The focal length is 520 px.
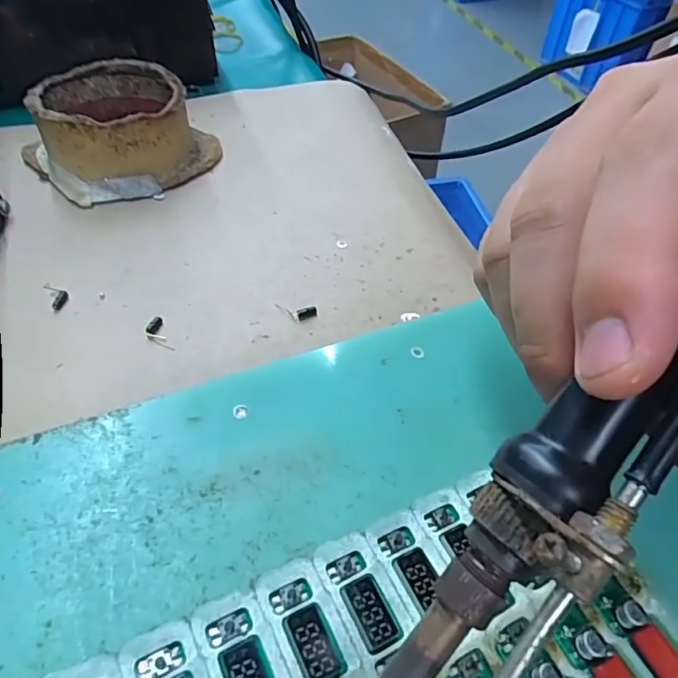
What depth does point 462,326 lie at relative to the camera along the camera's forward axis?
206 mm

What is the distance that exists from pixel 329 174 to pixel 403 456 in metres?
0.205

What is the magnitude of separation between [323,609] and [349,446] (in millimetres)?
48

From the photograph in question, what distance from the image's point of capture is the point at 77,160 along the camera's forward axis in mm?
286

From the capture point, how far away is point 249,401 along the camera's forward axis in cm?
16.9

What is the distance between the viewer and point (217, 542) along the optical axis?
13.9cm

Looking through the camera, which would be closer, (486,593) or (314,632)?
(486,593)

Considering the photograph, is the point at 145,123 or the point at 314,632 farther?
the point at 145,123

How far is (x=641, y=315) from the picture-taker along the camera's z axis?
91mm

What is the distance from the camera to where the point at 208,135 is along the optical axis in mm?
334

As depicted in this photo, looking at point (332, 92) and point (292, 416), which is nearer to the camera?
point (292, 416)

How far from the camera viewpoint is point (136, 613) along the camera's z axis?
12.5 cm

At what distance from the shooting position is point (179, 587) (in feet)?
0.426

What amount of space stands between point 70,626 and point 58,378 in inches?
4.91

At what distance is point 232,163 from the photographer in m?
0.324

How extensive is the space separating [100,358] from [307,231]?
123mm

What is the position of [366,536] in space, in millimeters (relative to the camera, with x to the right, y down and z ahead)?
(8, 56, 147)

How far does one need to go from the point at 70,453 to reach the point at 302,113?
29.0cm

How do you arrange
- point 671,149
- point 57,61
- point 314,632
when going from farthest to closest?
point 57,61, point 314,632, point 671,149

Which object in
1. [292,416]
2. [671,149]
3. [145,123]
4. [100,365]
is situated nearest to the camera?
[671,149]

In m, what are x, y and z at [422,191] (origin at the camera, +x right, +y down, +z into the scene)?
(0.052, -0.091, 0.319)

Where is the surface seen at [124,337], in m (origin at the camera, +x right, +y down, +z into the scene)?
(-0.097, -0.001, 0.233)

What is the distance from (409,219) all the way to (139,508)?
21.1cm
